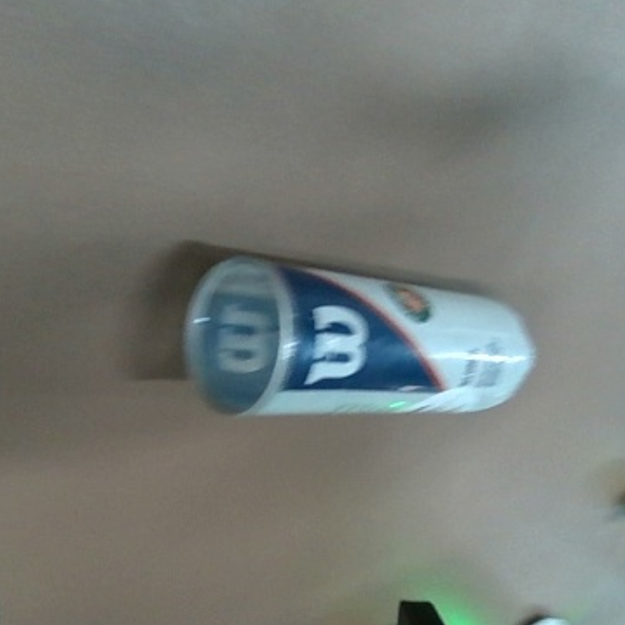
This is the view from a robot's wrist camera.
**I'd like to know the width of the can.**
Roughly 71 mm.

